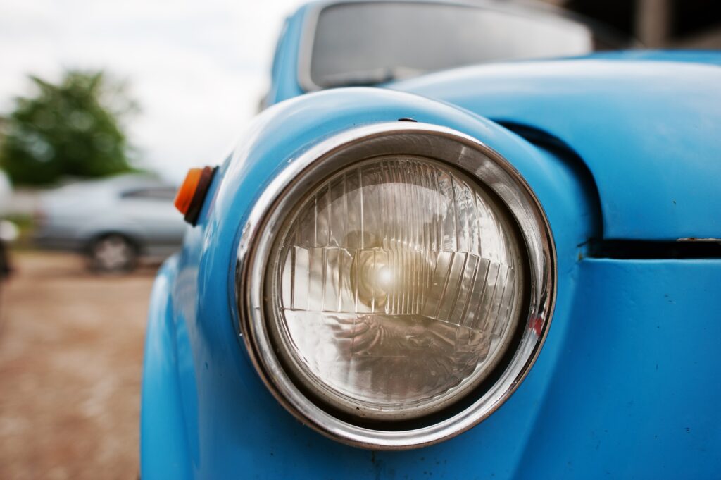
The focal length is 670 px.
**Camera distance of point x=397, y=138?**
approximately 43.8 cm

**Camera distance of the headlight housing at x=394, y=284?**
approximately 46.1 cm

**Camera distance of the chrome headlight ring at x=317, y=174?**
approximately 43.5 cm

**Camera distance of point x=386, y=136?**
approximately 43.5 cm

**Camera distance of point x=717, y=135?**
approximately 51.1 cm

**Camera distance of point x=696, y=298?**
approximately 47.7 cm

